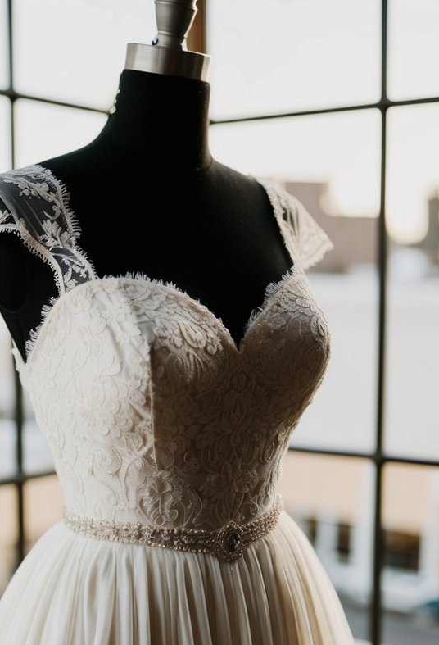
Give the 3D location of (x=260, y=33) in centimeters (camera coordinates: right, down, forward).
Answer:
(10, -72, 216)

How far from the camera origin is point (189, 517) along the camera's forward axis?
1.10m

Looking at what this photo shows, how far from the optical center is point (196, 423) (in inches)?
42.8

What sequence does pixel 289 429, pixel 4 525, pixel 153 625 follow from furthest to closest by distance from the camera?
1. pixel 4 525
2. pixel 289 429
3. pixel 153 625

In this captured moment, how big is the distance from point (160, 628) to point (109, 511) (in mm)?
169

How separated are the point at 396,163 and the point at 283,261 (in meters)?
0.75

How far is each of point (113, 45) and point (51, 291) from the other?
46.4 inches

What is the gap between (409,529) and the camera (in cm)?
209

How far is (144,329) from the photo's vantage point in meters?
1.05

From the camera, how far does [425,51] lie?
191 centimetres

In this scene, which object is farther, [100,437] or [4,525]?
[4,525]

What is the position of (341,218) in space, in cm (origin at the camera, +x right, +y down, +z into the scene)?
(29, -25, 205)

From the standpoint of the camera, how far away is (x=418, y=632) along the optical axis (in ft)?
7.38

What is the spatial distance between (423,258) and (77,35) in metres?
0.98

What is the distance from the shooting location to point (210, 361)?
1.09 meters

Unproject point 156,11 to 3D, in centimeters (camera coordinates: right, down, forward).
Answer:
(-9, -43, 119)

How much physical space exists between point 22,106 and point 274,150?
0.64 m

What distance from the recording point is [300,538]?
50.1 inches

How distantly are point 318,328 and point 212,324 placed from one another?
0.20 meters

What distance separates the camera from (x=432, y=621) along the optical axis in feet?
8.22

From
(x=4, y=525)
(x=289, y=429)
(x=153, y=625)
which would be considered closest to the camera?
(x=153, y=625)

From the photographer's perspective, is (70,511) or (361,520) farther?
(361,520)
